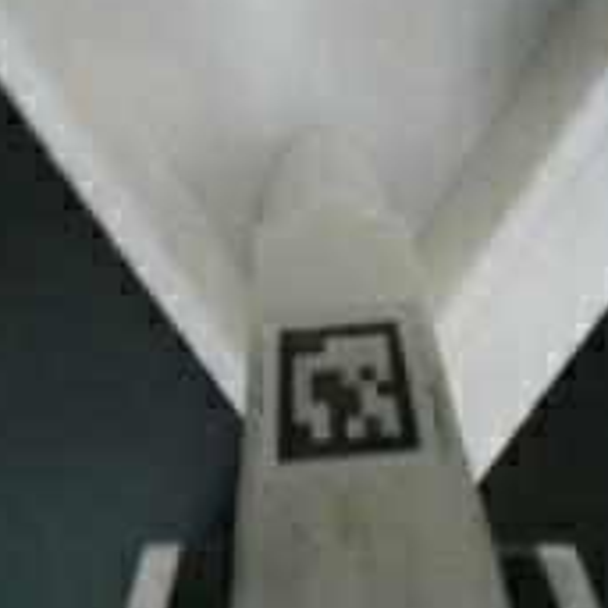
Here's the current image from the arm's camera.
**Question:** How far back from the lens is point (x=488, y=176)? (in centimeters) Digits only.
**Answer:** 13.3

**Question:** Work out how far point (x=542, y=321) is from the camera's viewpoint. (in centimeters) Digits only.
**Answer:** 12.6

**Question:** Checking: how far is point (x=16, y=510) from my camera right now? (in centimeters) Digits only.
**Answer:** 16.9

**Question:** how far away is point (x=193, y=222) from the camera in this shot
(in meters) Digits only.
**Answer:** 0.140

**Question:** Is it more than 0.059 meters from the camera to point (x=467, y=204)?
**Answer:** Yes

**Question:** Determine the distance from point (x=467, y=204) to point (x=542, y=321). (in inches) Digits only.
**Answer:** 0.9

